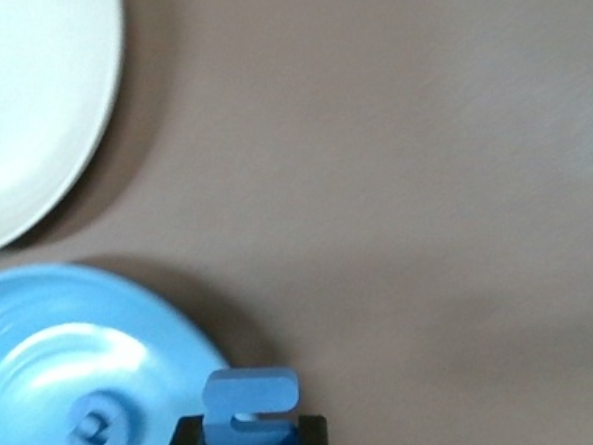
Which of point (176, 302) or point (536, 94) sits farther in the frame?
point (176, 302)

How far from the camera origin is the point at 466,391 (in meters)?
0.238

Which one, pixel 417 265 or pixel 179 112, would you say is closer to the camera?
pixel 417 265

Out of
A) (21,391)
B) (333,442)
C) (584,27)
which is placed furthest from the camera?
(21,391)

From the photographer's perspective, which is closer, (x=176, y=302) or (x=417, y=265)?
(x=417, y=265)

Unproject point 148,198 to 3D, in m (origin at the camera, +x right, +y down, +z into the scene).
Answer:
(-0.066, -0.011, 0.270)

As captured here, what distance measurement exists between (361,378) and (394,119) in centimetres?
10.7

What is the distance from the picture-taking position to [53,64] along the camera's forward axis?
0.917ft

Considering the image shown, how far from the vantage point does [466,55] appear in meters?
0.236

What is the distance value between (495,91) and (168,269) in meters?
0.156

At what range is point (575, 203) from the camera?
0.227 m

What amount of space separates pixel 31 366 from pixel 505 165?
0.756 feet

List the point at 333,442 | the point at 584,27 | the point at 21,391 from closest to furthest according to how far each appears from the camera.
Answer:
the point at 584,27
the point at 333,442
the point at 21,391

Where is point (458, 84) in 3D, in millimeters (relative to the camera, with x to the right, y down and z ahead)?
(63, -54, 237)

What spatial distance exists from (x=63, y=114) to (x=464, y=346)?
20.5 cm

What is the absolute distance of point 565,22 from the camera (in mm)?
227

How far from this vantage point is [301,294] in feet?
0.831

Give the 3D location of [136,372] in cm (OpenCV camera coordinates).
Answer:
(-7.1, 6.7, 26.7)

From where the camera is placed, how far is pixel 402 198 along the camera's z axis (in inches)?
9.55

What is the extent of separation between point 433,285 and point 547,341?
0.047 metres

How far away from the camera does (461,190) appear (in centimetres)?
23.7

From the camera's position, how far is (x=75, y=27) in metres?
0.276

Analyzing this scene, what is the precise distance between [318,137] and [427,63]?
5.2 cm
